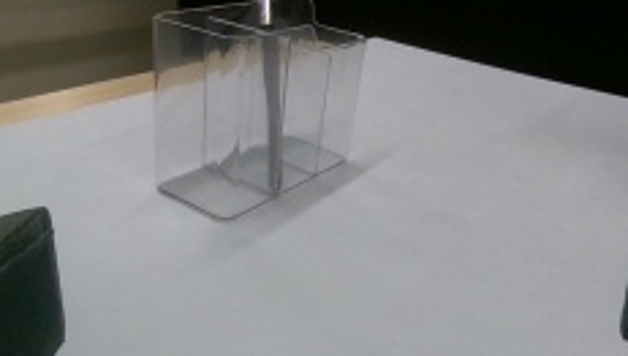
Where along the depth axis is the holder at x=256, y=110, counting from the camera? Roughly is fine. 0.31 m
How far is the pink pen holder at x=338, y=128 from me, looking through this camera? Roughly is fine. can't see any pink pen holder
